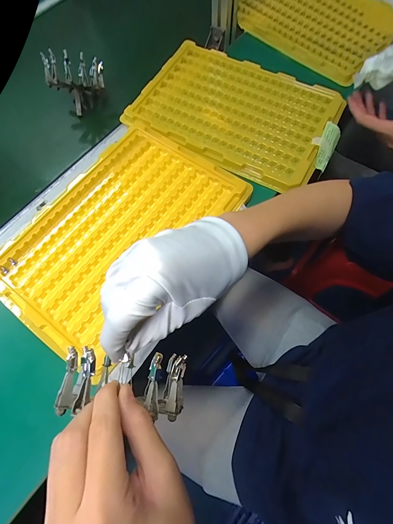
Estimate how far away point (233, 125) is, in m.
0.493
